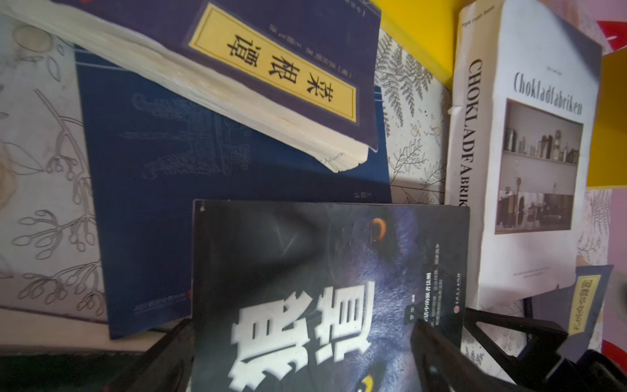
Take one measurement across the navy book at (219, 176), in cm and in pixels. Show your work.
Actual size ≈ 18.3 cm
Edges: (93, 193), (386, 156)
Apparent size = √((386 − 93)² + (193 − 156)²) = 295 px
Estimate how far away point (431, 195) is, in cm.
21.7
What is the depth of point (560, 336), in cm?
19.4
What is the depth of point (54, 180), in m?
0.104
